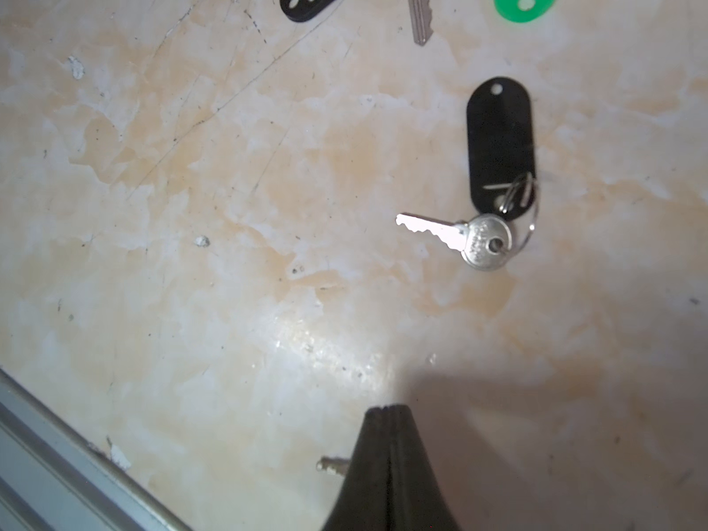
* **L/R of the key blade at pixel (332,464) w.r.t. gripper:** left
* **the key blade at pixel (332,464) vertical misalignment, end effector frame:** 3 cm down
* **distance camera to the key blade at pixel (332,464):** 12 cm
